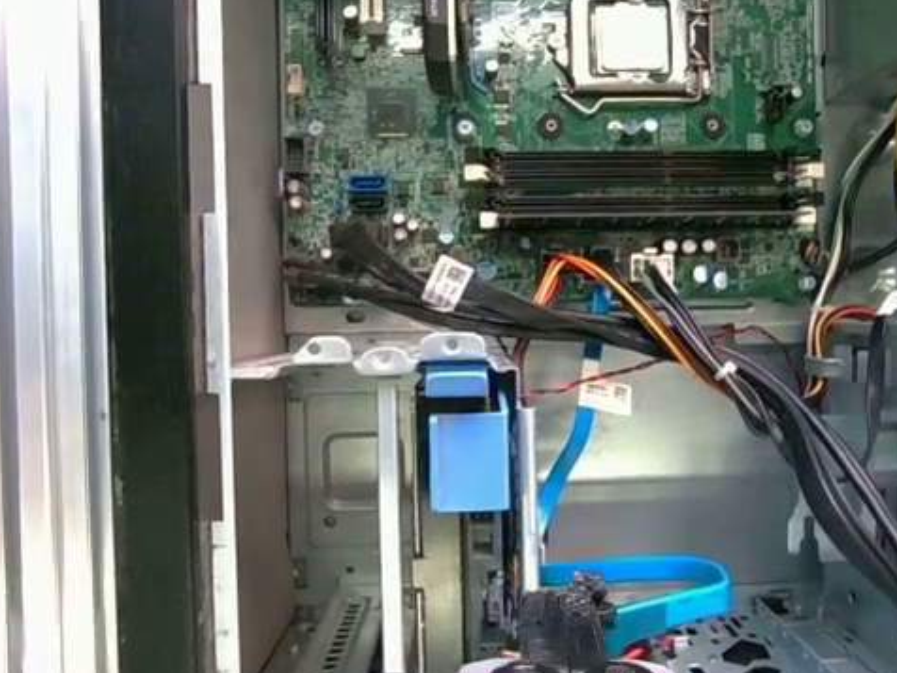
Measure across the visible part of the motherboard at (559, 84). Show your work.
Physical size ≈ 24.1 cm
Endpoints: (283, 84), (813, 84)
Size in the image = 813 - 283 = 530 px
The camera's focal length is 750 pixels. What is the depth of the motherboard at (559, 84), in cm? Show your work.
Depth = focal length · physical size / size in the image = 750 · 24.1 / 530 = 34.1 cm
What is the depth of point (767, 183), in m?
0.34
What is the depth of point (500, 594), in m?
0.21
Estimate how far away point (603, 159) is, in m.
0.33
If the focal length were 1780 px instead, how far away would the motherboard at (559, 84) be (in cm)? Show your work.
Depth = focal length · physical size / size in the image = 1780 · 24.1 / 530 = 80.9 cm
